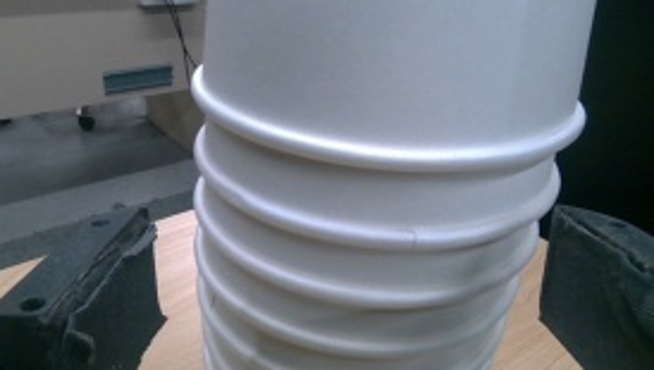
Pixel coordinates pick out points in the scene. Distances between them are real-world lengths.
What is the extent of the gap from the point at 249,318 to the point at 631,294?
6.2 cm

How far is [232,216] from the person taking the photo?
0.089 m

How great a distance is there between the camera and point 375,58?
3.52 inches

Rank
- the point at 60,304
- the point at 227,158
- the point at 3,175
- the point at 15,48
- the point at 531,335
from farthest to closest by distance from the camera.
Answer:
the point at 3,175 > the point at 15,48 > the point at 531,335 > the point at 227,158 > the point at 60,304

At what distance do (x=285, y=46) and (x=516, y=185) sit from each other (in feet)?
0.139

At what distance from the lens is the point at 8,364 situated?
0.064m

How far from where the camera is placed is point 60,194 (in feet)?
5.216

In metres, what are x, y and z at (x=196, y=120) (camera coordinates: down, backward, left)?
(-0.227, -1.819, 0.463)

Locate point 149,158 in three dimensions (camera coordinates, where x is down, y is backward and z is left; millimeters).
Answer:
(-95, -1850, 648)

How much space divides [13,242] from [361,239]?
1553 millimetres

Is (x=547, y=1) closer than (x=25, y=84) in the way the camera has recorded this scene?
Yes

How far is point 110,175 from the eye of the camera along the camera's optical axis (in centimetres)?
172.0

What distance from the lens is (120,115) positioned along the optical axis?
2148 mm

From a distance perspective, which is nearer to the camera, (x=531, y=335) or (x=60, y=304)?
(x=60, y=304)

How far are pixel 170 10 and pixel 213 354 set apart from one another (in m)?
1.488

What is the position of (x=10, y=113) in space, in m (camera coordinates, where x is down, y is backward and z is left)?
(-0.190, -1.319, 0.836)

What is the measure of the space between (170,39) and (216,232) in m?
1.528

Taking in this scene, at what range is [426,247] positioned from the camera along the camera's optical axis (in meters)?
0.081

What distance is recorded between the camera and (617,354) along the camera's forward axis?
8.3cm

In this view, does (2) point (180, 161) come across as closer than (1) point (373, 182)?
No

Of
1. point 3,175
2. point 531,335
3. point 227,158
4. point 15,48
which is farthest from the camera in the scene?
point 3,175

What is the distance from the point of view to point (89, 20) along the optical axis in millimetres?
1330
